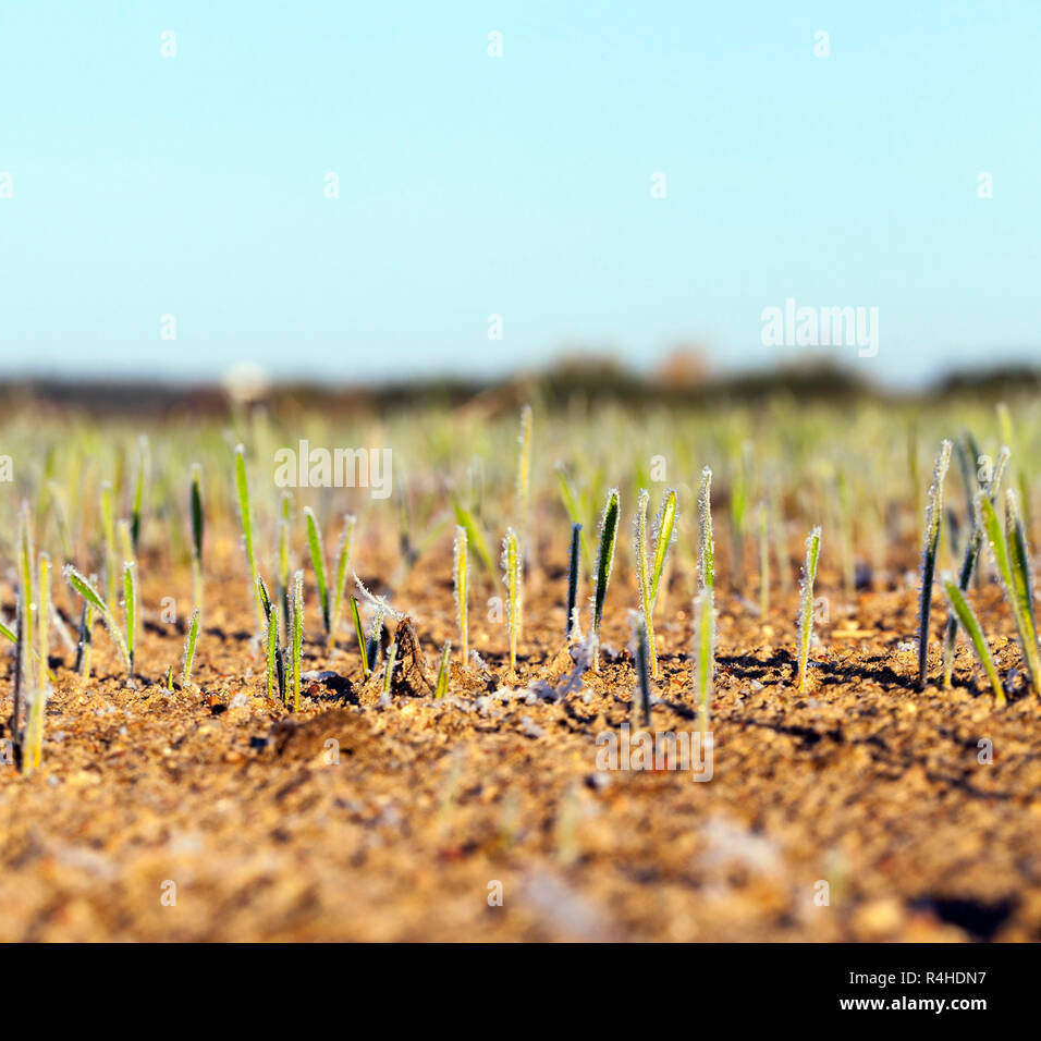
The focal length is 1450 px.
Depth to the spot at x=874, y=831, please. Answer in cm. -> Roughly 41.6cm.
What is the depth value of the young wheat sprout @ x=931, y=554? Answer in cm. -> Roughly 51.8cm.
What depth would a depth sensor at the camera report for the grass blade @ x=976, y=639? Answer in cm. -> Roughly 48.2cm.
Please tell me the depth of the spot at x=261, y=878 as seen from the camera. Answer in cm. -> Roughly 39.6cm.
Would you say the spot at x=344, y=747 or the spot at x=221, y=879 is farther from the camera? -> The spot at x=344, y=747.
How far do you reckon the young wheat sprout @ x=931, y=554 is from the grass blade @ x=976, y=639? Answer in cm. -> Roughly 4.5cm.
